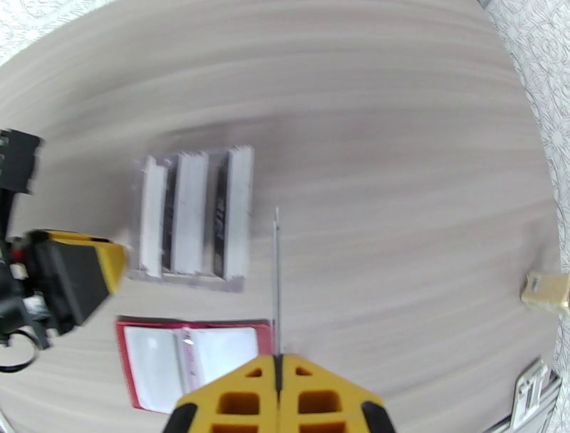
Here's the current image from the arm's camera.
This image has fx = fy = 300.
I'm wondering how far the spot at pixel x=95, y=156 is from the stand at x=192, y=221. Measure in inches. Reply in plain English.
The direct distance between the stand at x=192, y=221 and the spot at pixel x=95, y=156 works out to 6.7 inches.

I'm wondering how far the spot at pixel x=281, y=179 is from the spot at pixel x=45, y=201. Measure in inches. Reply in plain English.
The direct distance between the spot at pixel x=45, y=201 and the spot at pixel x=281, y=179 works out to 11.0 inches.

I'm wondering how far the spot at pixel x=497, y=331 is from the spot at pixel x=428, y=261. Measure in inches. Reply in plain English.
The direct distance between the spot at pixel x=428, y=261 and the spot at pixel x=497, y=331 works out to 5.8 inches.

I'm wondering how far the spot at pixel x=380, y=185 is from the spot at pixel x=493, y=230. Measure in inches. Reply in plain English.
The direct distance between the spot at pixel x=493, y=230 and the spot at pixel x=380, y=185 works out to 6.1 inches.

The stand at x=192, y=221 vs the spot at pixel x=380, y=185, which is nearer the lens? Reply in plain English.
Looking at the stand at x=192, y=221 and the spot at pixel x=380, y=185, what sits nearer the lens is the stand at x=192, y=221.

